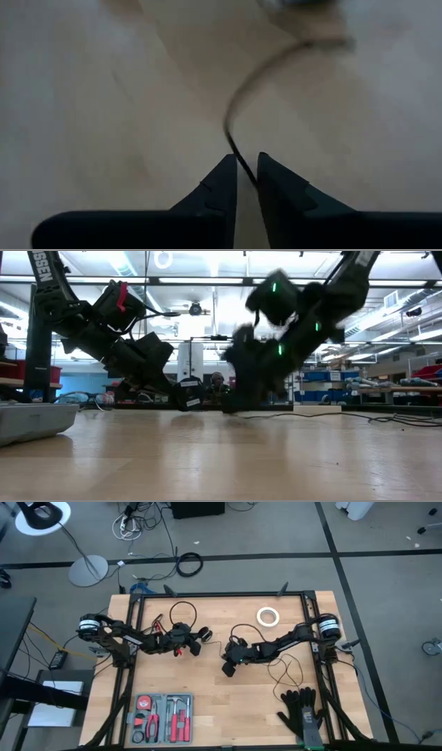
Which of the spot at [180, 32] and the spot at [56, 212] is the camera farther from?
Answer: The spot at [180, 32] is deeper.
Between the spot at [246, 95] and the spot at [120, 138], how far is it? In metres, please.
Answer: Approximately 0.081 m.
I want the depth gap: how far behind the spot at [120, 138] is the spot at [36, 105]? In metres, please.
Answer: 0.027 m farther.
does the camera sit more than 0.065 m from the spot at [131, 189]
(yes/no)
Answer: Yes
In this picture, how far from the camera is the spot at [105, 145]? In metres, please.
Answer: The depth is 0.140 m.
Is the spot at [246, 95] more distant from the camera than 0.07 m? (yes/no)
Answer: Yes
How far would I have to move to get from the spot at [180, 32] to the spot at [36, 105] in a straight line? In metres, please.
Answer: They're about 0.117 m apart.
